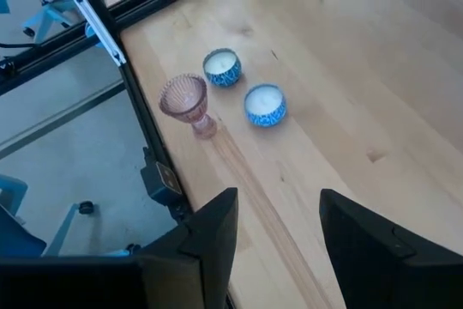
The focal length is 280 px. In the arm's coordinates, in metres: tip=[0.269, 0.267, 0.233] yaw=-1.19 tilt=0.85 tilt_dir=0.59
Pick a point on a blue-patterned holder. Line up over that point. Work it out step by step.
Blue-patterned holder: pixel (224, 80)
Spot straight below the gripper: (315, 262)
Error right in the picture ≈ -0.119 m
Error up in the picture ≈ 0.277 m
Picture right, in the arm's axes = (cos(yaw), sin(yaw)) = (cos(-1.19), sin(-1.19)) = (0.372, -0.928)
Picture up, in the arm's axes = (-sin(yaw), cos(yaw)) = (0.928, 0.372)
Move = error right × picture right + error up × picture up = -0.119 × (0.372, -0.928) + 0.277 × (0.928, 0.372) = (0.213, 0.213) m
Target = tip + move = (0.269, 0.267) + (0.213, 0.213) = (0.482, 0.480) m
Length of the move = √(0.213² + 0.213²) = 0.301 m
Lined up before moving (within 0.02 m)? 0.301 ≥ 0.02, so no
